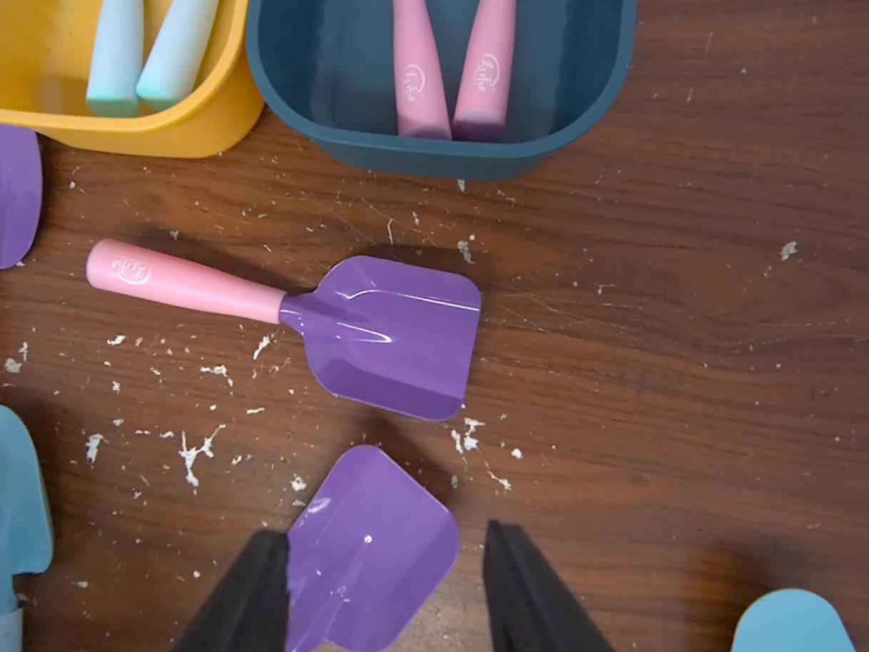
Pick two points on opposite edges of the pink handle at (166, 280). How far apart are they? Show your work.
True span ~ 10.3 cm
Edges: (88, 259), (279, 310)
Span in the image = sqrt((279 - 88)**2 + (310 - 259)**2) = 198 px
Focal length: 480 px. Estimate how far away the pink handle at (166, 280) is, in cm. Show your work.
Depth = focal length * true span / span in the image = 480 * 10.3 / 198 = 25.0 cm
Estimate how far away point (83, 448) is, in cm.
27.2
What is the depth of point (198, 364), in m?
0.273
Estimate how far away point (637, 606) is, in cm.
23.0
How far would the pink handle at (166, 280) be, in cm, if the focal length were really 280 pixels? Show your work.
Depth = focal length * true span / span in the image = 280 * 10.3 / 198 = 14.6 cm
